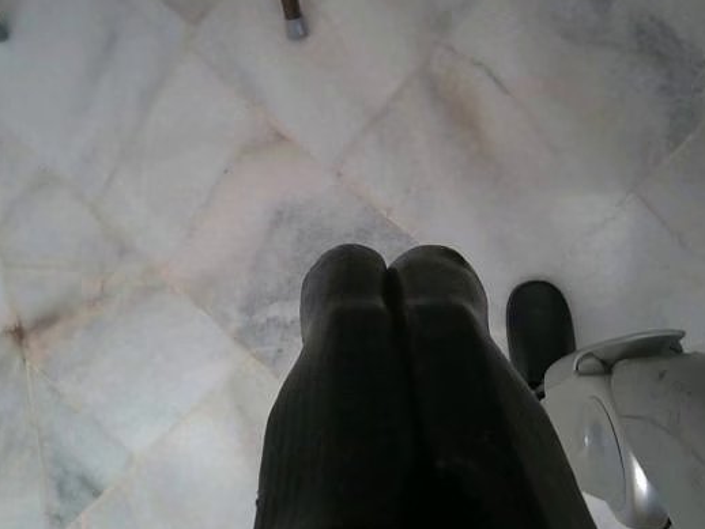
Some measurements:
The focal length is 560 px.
is the surface at (560, 138) behind the surface at (173, 46) depth-wise
1. Yes
2. No

2.

Is the surface at (25, 333) nearer than 50 centimeters to the camera or not?
1. Yes
2. No

2.

What's the depth of the surface at (6, 120) in this frame?
1. 77.7 centimeters
2. 41.5 centimeters
3. 272.2 centimeters
4. 145.4 centimeters

1.

distance from camera to the surface at (387, 245)?
1. 43.8 centimeters
2. 65.5 centimeters

2.

